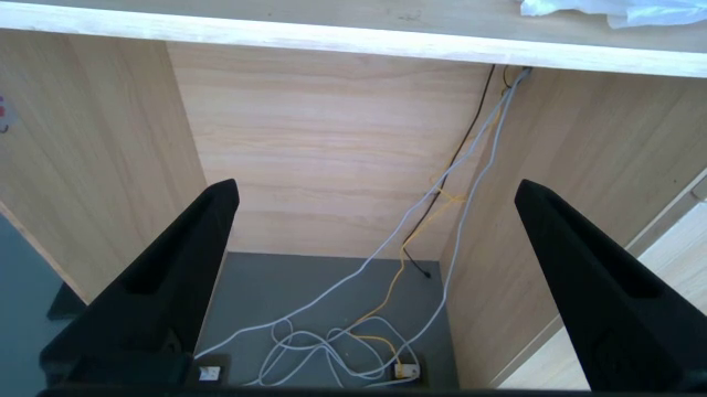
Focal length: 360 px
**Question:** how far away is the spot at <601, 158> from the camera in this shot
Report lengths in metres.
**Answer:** 0.577

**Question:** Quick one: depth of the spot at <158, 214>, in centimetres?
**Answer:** 81.8

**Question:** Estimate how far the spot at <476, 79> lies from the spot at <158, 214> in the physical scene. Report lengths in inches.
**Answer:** 30.5

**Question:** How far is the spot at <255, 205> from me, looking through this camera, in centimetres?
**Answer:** 115.2

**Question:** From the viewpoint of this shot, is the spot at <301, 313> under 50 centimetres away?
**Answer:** No.

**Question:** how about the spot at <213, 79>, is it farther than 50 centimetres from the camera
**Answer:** Yes.

